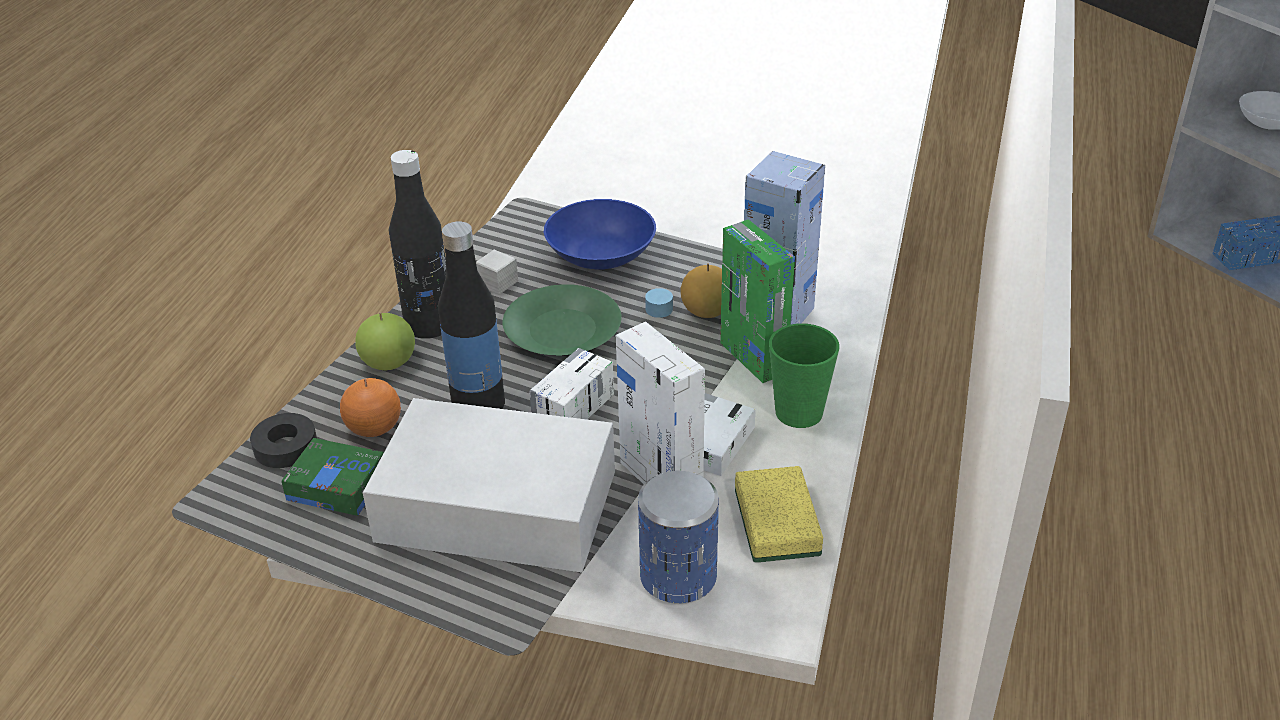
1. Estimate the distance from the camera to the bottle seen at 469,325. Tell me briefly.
Its depth is about 1.37 m.
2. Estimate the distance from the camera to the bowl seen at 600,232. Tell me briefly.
Its depth is about 1.74 m.
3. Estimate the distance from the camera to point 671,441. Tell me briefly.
Its depth is about 1.28 m.
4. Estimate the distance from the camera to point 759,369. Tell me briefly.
Its depth is about 1.49 m.
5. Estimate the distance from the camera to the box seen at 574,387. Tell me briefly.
Its depth is about 1.42 m.
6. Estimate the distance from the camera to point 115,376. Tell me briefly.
Its depth is about 2.49 m.
